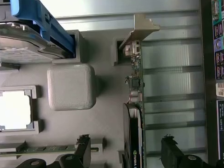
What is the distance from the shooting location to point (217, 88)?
0.24 metres

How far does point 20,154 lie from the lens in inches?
8.89

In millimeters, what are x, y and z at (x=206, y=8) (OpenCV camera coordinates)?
(126, -100, 238)

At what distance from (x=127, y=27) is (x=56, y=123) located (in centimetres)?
16.7

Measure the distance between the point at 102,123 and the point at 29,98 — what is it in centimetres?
10.3

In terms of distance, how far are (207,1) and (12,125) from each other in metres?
0.31

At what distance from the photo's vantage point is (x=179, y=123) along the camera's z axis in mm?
255

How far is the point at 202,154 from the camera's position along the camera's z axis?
0.25m

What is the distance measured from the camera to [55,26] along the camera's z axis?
0.15 meters

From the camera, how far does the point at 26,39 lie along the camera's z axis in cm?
12.5

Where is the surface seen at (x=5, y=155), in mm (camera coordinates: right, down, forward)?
(-134, 90, 228)

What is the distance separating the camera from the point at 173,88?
0.26 m

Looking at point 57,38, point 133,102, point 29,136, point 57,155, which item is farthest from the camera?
point 29,136

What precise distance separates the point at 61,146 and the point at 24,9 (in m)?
0.19

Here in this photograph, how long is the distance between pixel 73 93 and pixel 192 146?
21.6cm

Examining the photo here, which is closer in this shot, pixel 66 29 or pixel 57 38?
pixel 57 38

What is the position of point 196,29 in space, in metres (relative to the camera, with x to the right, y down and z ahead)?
(0.119, -0.076, 0.253)

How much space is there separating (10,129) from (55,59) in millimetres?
116

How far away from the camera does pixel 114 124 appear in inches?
9.99

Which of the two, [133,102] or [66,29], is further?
[66,29]

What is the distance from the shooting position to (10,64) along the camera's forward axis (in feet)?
0.77

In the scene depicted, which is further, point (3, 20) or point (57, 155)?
point (57, 155)

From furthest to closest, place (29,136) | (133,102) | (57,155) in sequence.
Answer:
1. (29,136)
2. (57,155)
3. (133,102)
